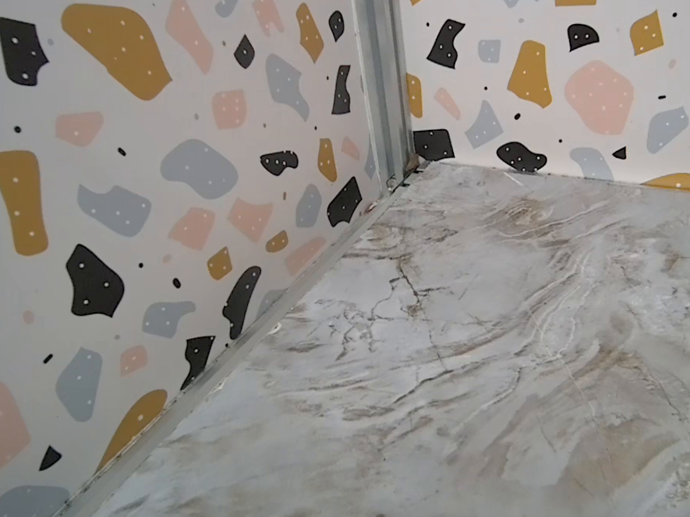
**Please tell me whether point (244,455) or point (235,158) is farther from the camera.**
Point (235,158)

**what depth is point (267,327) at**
36.3 cm

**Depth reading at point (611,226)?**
37.1 cm

